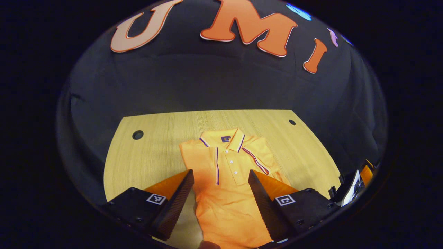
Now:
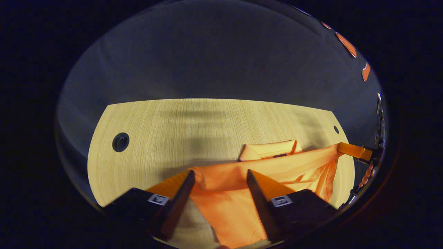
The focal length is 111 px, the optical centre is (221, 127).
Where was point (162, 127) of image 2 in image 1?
[162, 125]
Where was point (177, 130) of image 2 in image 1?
[170, 125]
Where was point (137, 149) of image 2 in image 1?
[149, 135]
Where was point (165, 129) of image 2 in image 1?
[164, 125]
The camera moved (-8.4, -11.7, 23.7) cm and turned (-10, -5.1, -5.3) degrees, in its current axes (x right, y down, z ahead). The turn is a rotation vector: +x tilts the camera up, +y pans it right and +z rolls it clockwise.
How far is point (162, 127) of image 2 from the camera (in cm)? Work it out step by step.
Match in image 1: (162, 125)
Lens distortion: too large to triangulate
Estimated depth ≈ 23.2 cm
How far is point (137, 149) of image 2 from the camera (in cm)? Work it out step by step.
Match in image 1: (149, 135)
Lens distortion: too large to triangulate
Estimated depth ≈ 18.8 cm
